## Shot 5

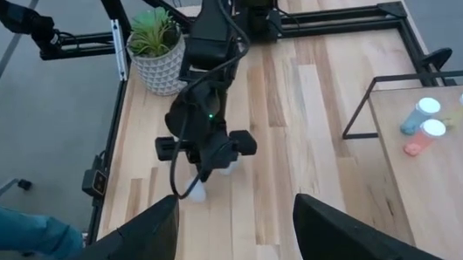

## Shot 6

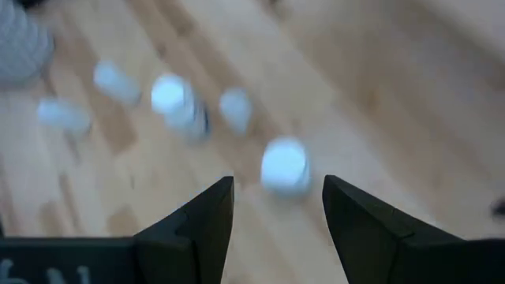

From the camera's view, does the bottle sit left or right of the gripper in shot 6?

left

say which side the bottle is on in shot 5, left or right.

right

